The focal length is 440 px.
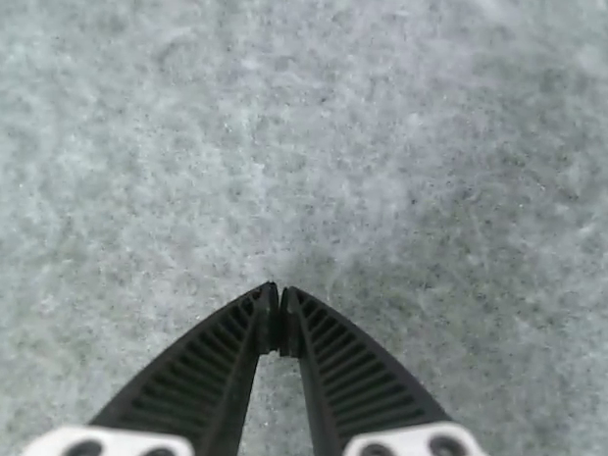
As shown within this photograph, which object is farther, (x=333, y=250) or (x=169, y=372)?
(x=333, y=250)

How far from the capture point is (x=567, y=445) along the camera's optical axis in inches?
6.26

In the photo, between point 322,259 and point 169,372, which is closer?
point 169,372

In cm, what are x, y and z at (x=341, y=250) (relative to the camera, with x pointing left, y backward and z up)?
(-1.4, -16.5, -0.8)

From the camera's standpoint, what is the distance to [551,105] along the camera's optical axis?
6.52 inches

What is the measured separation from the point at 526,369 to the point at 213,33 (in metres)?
0.169

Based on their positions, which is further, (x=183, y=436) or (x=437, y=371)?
(x=437, y=371)

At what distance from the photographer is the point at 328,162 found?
167 millimetres

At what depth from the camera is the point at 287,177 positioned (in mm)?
167

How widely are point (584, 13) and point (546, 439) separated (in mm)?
157

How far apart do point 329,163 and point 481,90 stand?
0.062 m

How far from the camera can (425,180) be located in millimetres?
165

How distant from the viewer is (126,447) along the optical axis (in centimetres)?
7.2

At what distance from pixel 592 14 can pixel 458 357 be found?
0.449ft

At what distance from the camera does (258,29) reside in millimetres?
170

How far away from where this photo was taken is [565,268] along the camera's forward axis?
0.533 feet

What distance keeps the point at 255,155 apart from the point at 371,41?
6.1cm

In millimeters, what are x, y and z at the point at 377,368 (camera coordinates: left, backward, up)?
(-16, -99, -31)

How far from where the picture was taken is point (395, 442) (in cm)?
7.5

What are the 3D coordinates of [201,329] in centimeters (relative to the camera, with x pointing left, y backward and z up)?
(2.4, -10.7, -2.4)

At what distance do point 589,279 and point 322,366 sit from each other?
4.62 inches
